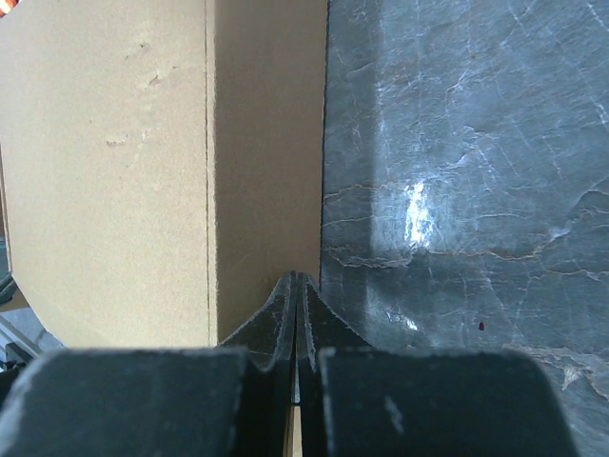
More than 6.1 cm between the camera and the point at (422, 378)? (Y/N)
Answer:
N.
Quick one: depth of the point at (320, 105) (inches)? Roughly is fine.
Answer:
Estimated at 6 in.
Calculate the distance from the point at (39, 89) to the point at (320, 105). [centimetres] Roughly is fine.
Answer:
Close to 16 cm.
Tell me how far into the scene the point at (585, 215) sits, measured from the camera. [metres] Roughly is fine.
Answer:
Estimated at 0.11 m.
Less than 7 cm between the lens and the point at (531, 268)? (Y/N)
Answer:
N.
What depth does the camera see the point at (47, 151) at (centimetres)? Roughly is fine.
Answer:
21 cm from the camera.
